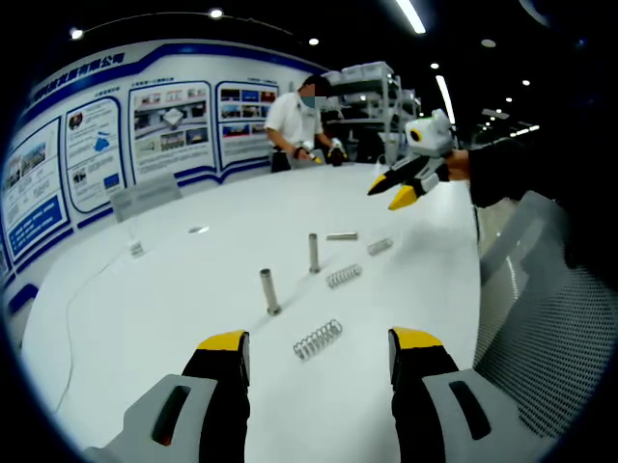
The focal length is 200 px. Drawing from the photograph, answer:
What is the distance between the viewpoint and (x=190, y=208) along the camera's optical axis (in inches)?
26.37

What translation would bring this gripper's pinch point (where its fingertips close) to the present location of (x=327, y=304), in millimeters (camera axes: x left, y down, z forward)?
(-12, 22, 120)

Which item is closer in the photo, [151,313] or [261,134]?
[151,313]

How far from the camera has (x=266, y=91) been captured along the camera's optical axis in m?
2.116

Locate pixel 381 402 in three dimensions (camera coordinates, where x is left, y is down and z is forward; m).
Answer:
(-0.055, 0.136, 0.120)

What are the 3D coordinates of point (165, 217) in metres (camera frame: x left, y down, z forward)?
(0.546, -0.071, 0.602)

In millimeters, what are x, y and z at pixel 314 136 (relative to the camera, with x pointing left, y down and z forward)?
(6, -818, 1528)

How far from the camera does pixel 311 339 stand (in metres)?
0.193

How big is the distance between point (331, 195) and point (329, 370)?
0.599 metres

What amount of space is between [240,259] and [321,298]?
16.6 cm

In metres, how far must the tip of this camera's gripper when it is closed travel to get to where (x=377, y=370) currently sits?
0.089

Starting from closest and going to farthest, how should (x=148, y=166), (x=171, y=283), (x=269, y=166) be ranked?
1. (x=171, y=283)
2. (x=148, y=166)
3. (x=269, y=166)

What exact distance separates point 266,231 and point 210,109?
212.5 cm

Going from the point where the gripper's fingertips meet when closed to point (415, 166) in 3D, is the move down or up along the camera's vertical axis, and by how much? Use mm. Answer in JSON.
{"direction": "up", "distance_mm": 187}

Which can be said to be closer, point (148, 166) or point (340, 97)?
point (148, 166)

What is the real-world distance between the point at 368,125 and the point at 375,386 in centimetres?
263.2

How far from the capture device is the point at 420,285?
25.2 centimetres

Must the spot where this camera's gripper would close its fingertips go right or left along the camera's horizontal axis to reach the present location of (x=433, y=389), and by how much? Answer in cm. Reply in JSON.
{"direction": "right", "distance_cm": 3.7}

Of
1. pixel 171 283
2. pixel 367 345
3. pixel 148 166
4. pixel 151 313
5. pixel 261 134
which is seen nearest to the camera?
pixel 367 345

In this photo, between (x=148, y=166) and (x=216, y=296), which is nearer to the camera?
(x=216, y=296)

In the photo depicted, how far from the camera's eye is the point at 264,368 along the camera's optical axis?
15.7 cm

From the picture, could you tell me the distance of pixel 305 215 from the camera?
1.691 ft

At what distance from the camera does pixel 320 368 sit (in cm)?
15.8

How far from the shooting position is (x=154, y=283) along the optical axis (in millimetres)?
266

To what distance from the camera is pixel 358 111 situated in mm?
2329

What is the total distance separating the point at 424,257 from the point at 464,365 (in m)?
0.209

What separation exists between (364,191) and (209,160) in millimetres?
1912
